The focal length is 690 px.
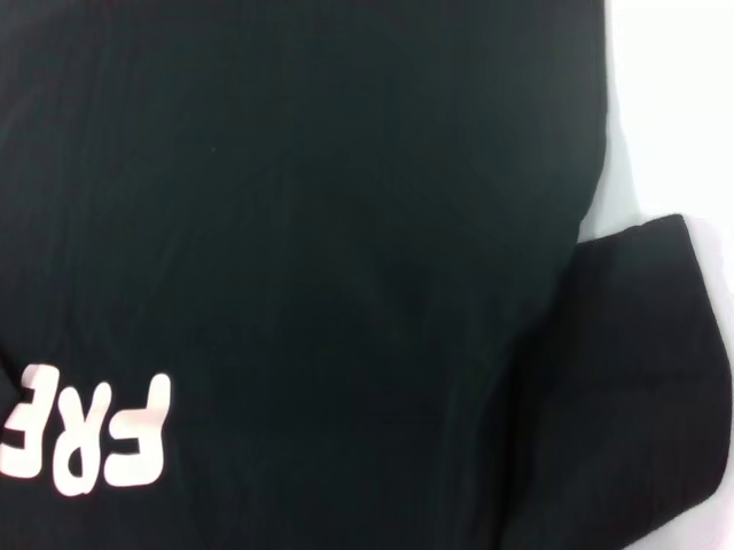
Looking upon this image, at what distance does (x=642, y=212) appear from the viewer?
223 mm

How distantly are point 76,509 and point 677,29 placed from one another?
0.307 meters

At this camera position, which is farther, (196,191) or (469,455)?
(196,191)

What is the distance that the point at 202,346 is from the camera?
30.0 centimetres

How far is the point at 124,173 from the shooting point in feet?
1.186

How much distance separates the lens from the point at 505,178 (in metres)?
0.250

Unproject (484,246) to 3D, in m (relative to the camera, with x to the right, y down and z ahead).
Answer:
(0.039, -0.010, 0.246)

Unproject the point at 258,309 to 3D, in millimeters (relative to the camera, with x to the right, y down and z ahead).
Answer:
(-48, 14, 290)

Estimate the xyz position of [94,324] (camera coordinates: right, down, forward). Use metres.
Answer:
(-0.136, 0.023, 0.339)

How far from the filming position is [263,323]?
0.940 ft

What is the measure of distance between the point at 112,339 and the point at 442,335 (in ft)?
0.562

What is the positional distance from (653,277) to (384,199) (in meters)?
0.105

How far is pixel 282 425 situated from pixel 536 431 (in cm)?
9.8

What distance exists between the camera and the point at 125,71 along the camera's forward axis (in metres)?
0.387

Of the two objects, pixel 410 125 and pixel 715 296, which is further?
pixel 410 125

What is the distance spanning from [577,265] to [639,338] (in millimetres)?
31

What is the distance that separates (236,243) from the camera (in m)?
0.307

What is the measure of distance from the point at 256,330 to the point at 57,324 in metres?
0.129

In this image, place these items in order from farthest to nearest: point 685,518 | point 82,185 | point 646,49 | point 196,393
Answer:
point 82,185 → point 196,393 → point 646,49 → point 685,518

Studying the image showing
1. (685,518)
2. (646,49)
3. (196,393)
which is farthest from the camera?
(196,393)

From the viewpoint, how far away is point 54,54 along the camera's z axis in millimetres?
429

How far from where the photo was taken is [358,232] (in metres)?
0.275

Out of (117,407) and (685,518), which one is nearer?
(685,518)
